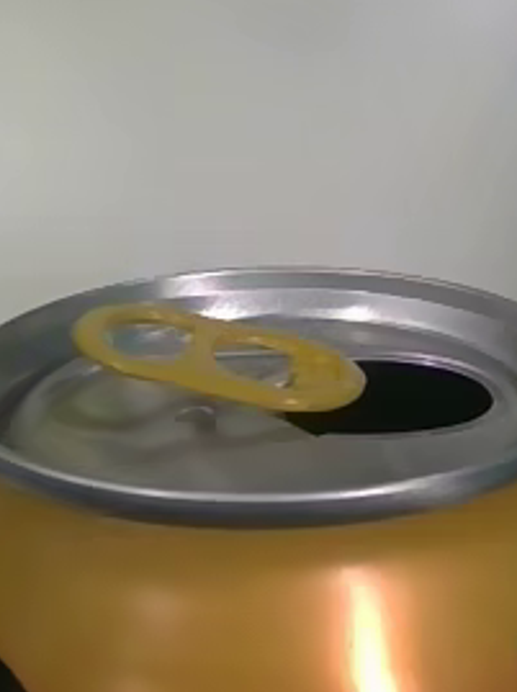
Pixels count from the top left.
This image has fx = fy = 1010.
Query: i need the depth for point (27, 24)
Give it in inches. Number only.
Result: 17.1
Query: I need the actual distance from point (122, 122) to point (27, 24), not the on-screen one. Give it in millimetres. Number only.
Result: 59
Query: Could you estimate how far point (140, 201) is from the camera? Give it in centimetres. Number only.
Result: 41.9
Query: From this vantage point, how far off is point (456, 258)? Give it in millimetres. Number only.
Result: 426
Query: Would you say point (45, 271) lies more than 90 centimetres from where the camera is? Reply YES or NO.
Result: NO
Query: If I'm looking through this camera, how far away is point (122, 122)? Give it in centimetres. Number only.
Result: 42.7
